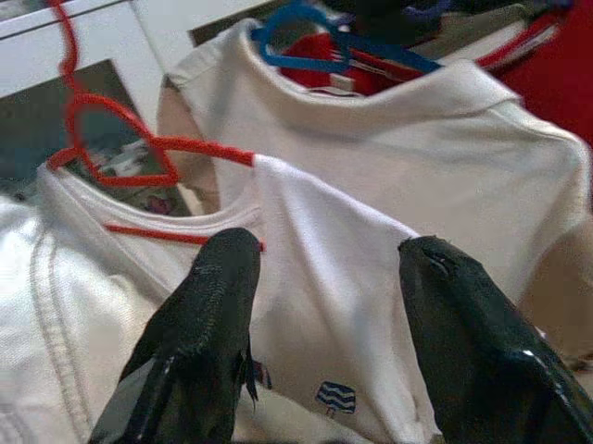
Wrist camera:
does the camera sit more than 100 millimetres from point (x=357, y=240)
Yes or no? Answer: Yes.
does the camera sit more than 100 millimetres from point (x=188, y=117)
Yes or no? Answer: Yes.
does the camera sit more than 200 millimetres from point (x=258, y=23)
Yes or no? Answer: Yes.
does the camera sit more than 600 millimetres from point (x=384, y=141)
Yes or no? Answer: No.
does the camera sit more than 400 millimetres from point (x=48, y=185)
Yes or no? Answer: No.
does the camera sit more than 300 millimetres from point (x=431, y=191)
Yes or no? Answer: No.
